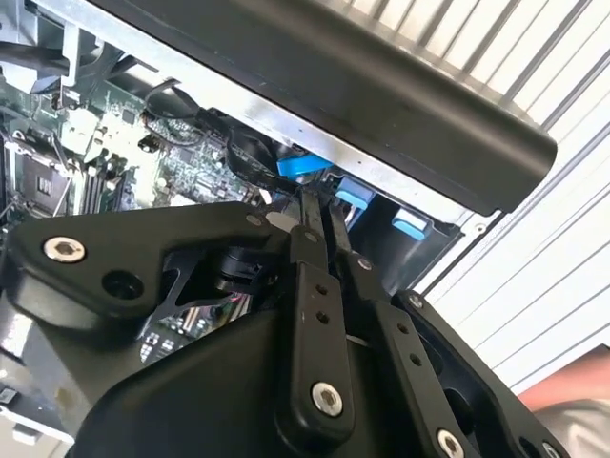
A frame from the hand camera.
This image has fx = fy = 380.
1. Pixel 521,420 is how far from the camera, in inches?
I'd say 3.4 inches.
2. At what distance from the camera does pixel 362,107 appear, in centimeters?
Somewhere near 14.8 centimeters.
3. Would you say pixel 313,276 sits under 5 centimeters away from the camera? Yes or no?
no
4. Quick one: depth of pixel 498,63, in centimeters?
About 27.0 centimeters from the camera.
